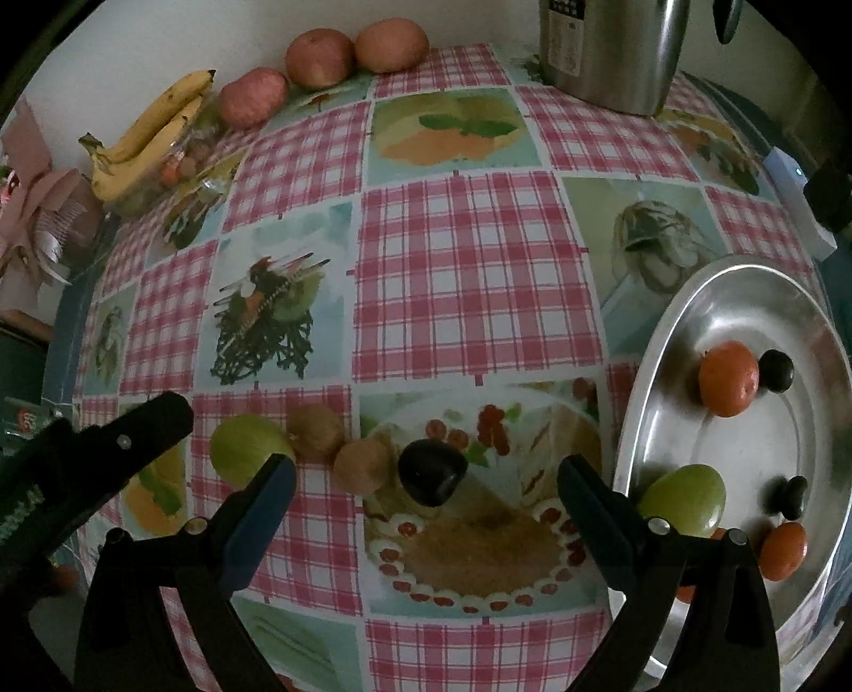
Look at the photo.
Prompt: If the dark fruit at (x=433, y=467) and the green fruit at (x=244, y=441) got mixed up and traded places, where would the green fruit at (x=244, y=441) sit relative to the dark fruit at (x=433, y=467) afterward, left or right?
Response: right

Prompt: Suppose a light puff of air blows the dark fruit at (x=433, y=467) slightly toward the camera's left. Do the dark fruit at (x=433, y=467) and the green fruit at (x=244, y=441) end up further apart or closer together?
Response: closer together

